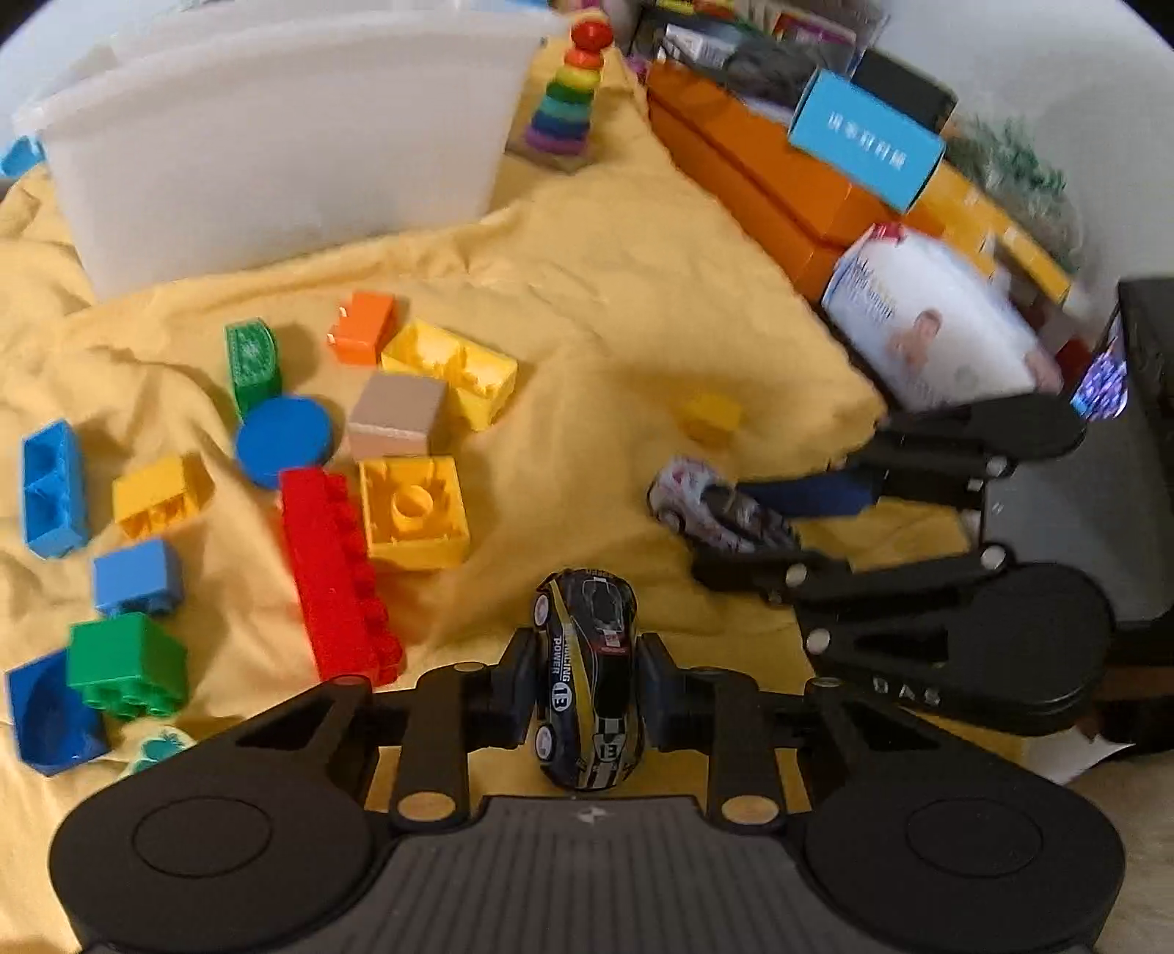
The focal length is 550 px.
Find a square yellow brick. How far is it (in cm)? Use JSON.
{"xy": [413, 512], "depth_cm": 15.9}
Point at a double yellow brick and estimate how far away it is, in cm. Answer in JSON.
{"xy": [459, 371], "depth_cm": 19.6}
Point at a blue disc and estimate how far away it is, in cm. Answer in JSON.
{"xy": [283, 441], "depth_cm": 17.1}
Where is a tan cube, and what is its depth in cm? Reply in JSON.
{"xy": [397, 415], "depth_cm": 16.7}
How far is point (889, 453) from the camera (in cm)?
17.0
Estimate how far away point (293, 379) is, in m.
0.193
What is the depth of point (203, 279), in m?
0.189
